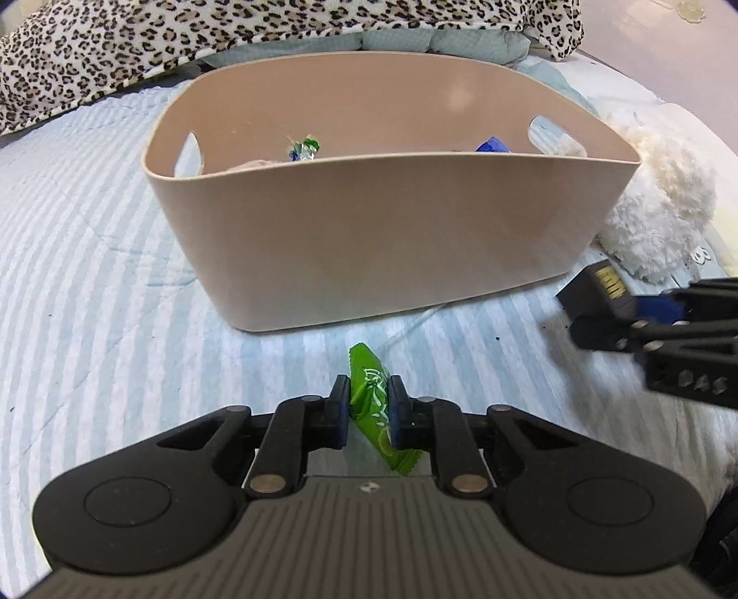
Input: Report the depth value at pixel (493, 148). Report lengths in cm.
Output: 25.2 centimeters.
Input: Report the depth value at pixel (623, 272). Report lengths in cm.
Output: 26.3 centimeters.
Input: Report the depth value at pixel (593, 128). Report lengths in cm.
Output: 20.2 centimeters.
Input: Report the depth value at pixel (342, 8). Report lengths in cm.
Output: 43.0 centimeters.
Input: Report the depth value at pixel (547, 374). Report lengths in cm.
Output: 19.7 centimeters.
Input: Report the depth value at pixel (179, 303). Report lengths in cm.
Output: 20.2 centimeters.
